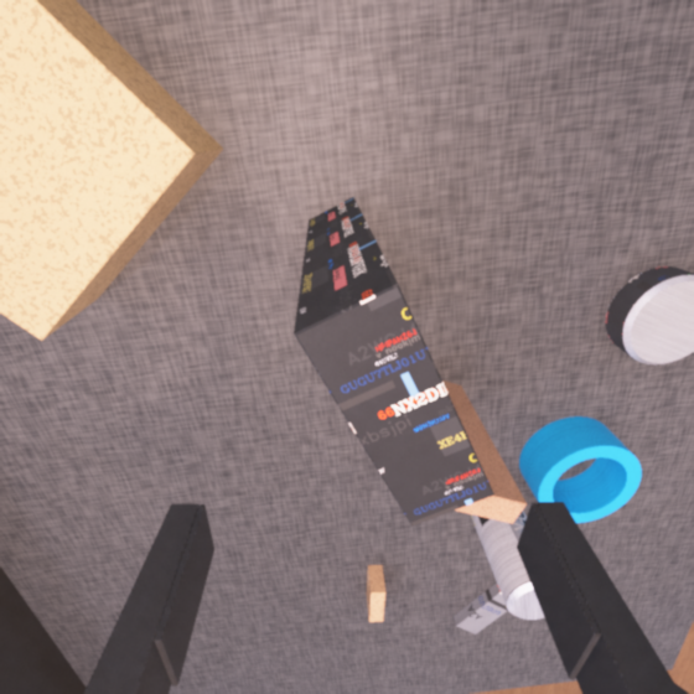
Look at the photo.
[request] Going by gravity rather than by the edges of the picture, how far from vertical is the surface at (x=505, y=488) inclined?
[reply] Approx. 0 degrees
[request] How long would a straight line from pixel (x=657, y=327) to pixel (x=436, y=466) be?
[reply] Approx. 30.7 cm
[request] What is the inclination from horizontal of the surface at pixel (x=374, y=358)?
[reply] Approx. 0 degrees
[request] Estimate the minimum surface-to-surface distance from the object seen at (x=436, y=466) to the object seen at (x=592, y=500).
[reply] Approx. 20.7 cm
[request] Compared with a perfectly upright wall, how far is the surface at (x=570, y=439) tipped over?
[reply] Approx. 0 degrees
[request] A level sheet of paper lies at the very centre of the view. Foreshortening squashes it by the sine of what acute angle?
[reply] Approx. 63 degrees
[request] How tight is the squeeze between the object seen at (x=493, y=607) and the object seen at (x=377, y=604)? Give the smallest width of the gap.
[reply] Approx. 12.1 cm
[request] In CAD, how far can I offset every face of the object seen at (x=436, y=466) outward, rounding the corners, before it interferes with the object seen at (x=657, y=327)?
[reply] Approx. 18.6 cm
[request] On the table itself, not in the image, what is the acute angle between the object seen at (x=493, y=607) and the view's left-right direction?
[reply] Approx. 53 degrees
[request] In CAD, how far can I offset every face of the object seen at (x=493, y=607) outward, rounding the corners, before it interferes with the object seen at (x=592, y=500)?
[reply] Approx. 15.7 cm
